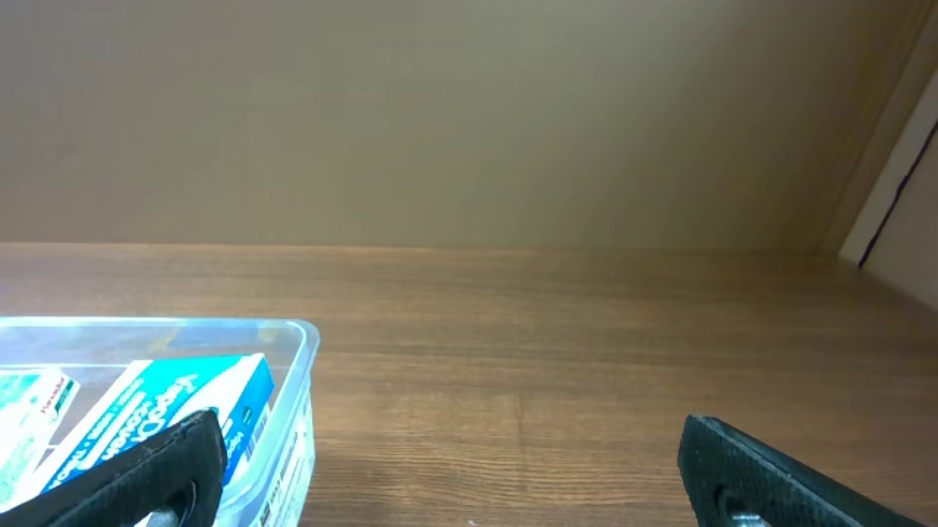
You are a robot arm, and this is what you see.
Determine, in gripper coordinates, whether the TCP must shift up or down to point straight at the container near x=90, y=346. down
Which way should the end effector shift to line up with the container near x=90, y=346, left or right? left
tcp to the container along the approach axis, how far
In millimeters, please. 171 mm
